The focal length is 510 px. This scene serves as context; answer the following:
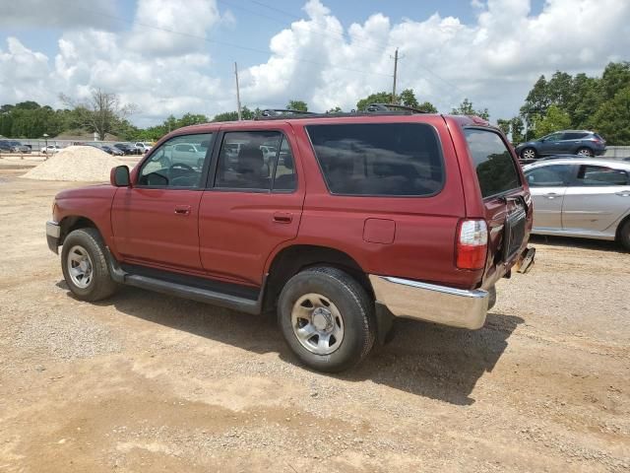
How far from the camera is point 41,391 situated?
12.1ft

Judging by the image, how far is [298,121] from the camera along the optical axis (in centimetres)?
408

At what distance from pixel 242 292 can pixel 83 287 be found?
2220mm

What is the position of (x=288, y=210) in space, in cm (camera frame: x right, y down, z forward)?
(-20, -20, 392)

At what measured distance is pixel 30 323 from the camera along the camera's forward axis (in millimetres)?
4984

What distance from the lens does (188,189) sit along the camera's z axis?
15.0ft

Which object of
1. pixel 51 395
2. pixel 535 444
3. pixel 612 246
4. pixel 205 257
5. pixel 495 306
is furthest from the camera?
pixel 612 246

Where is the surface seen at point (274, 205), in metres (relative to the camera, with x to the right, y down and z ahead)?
(-0.32, -0.24, 4.00)

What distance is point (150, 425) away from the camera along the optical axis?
3.27m

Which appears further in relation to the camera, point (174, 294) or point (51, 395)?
point (174, 294)

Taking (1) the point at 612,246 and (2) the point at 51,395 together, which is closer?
(2) the point at 51,395

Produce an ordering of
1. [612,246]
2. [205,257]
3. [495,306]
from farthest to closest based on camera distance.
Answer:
[612,246] → [495,306] → [205,257]

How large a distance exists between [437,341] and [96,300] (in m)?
3.60

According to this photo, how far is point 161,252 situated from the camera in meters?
4.76

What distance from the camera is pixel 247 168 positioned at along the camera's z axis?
429 centimetres

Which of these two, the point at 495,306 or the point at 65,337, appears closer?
the point at 65,337

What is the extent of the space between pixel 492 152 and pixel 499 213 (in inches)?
29.4

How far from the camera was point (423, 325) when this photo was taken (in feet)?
16.3

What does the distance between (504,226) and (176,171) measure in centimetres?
293

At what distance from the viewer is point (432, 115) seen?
3.55 metres

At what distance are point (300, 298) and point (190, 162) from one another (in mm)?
1748

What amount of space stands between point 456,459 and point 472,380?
1.07 meters

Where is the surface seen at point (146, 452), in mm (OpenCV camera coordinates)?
(-991, 1268, 2990)
